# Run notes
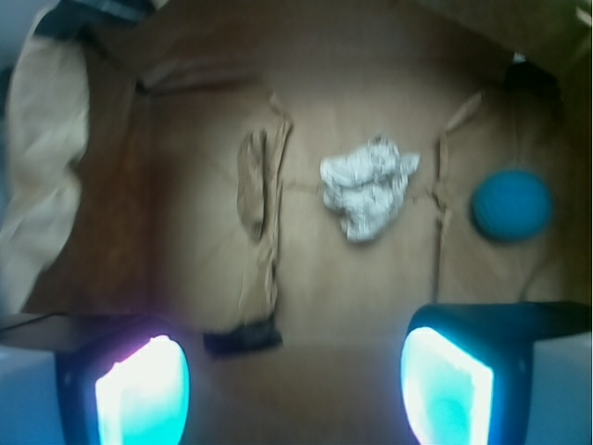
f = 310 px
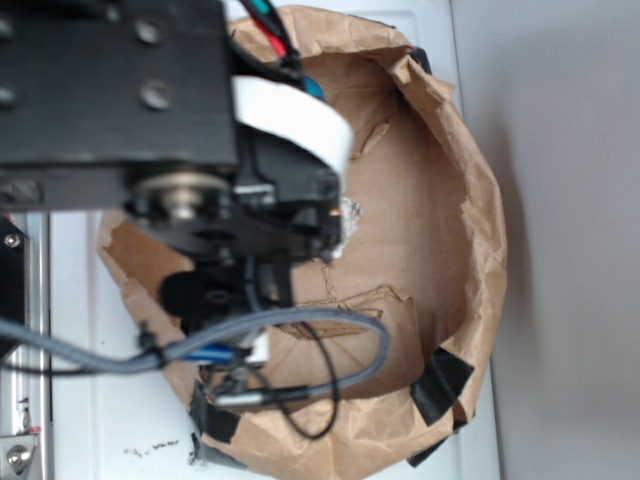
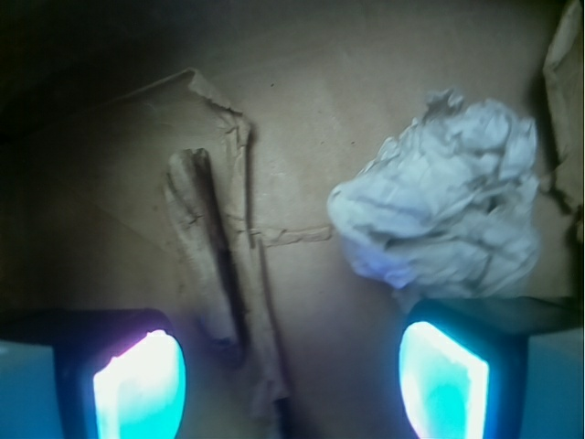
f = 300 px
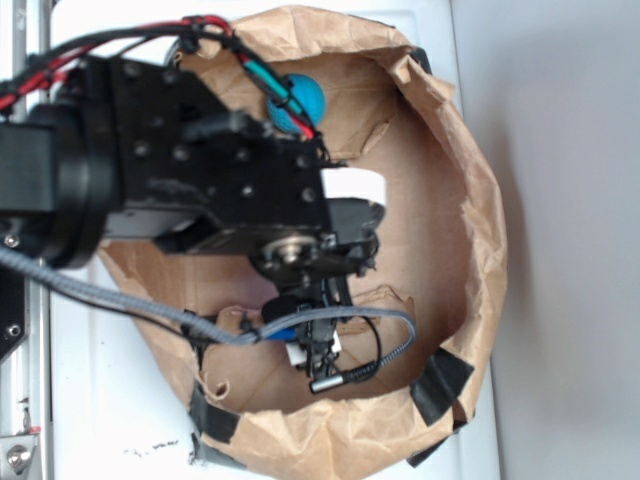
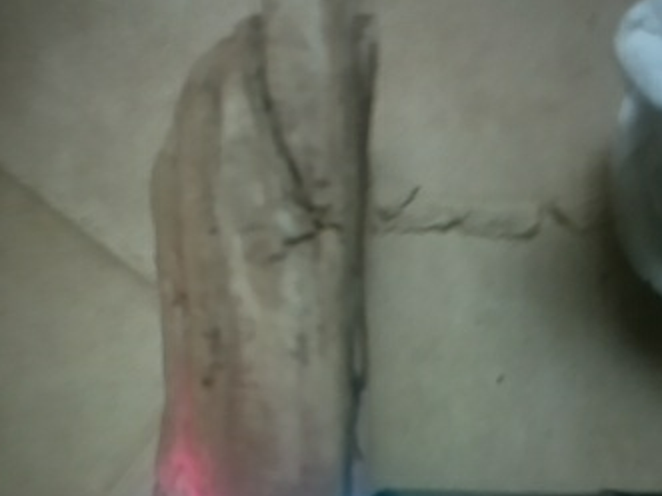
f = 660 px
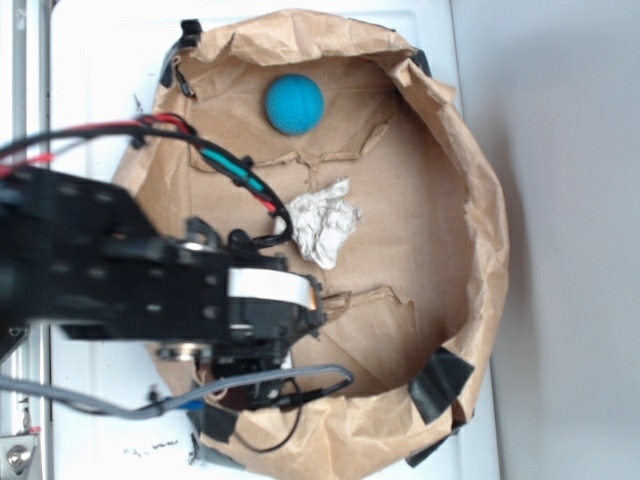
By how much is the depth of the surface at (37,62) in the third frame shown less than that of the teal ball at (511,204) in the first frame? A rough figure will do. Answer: 0.06 meters
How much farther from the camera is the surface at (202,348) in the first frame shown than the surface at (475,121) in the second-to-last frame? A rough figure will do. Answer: 0.11 meters
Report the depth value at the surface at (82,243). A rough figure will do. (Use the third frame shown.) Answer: roughly 0.10 meters
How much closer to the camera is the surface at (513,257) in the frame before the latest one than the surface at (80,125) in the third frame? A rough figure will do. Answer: 0.02 meters
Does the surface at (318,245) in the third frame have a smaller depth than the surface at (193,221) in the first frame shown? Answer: yes
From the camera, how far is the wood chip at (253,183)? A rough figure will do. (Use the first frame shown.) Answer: roughly 0.17 meters
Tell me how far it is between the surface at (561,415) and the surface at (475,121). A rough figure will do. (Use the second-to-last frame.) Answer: roughly 0.04 meters
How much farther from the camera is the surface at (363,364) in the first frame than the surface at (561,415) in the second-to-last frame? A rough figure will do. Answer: 0.11 meters
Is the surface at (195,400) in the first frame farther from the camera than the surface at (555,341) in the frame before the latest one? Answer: yes
